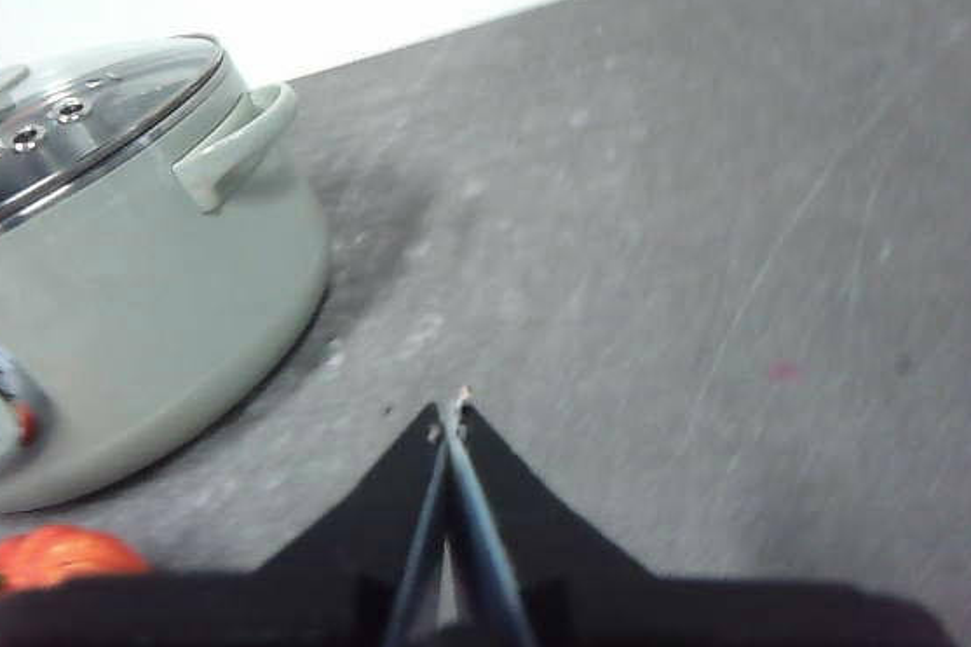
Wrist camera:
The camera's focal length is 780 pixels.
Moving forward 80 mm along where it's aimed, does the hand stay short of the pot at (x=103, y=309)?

yes

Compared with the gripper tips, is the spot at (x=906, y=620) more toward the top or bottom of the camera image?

bottom

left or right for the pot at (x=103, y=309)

left

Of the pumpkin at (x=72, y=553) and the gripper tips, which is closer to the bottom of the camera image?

the pumpkin at (x=72, y=553)

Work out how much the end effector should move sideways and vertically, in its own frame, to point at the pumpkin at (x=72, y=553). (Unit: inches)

4.9 in to the left and 4.3 in down

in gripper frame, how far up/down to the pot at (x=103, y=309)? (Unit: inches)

2.1 in down

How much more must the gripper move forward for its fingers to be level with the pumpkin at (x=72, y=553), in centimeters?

about 9.4 cm

